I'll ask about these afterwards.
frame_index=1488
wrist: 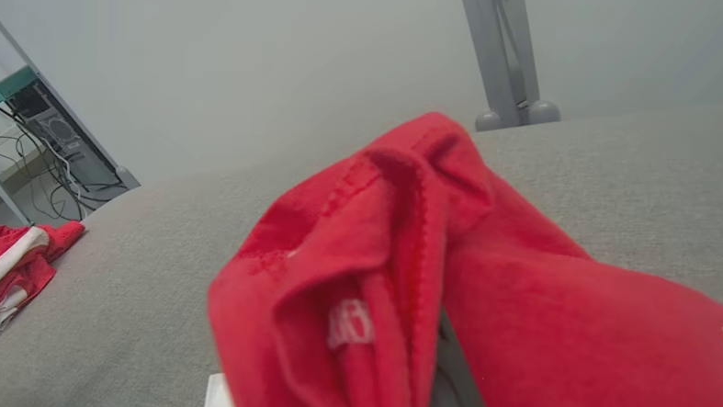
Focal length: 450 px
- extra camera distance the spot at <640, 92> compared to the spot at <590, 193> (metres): 0.305
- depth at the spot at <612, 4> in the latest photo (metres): 0.520
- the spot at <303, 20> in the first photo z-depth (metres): 0.696
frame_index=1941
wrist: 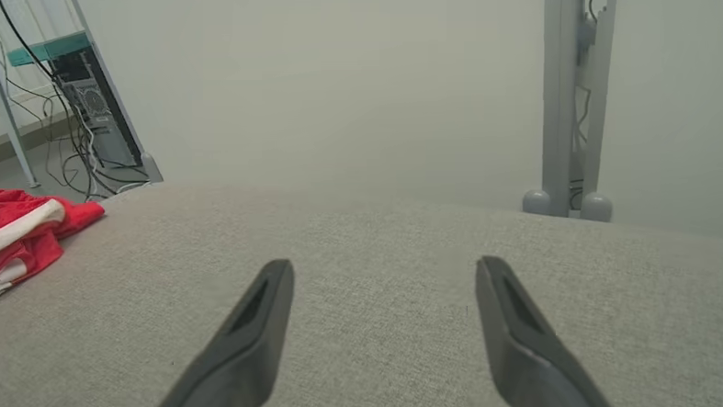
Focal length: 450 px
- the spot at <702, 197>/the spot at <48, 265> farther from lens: spot at <702, 197>
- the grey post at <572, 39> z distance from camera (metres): 0.532
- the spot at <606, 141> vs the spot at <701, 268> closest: spot at <701, 268>
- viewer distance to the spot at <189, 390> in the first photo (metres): 0.255
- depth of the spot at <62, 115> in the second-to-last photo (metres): 1.678
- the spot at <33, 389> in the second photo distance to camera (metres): 0.275
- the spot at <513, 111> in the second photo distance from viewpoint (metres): 0.605
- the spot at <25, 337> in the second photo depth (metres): 0.326
